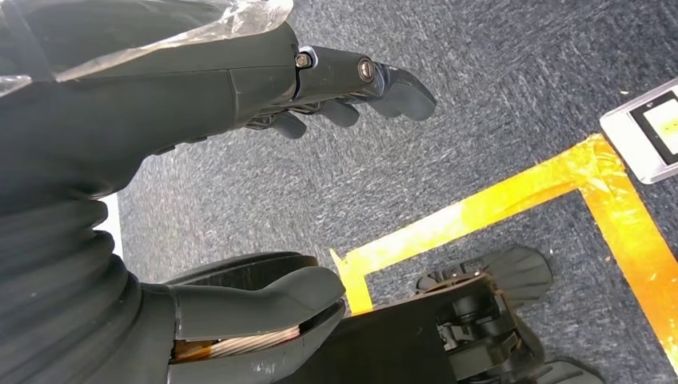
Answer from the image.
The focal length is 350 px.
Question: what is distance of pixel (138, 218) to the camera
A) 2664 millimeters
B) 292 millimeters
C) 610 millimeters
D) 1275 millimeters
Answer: D

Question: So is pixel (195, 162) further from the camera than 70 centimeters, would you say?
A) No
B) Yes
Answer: B

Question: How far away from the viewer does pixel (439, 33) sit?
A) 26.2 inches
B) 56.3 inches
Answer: A

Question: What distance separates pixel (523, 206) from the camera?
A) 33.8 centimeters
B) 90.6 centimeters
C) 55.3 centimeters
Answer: C

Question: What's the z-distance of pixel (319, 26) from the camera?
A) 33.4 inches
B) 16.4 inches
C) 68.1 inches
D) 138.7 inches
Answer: A

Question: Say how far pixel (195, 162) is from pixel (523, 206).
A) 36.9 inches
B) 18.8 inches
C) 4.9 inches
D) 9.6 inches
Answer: A

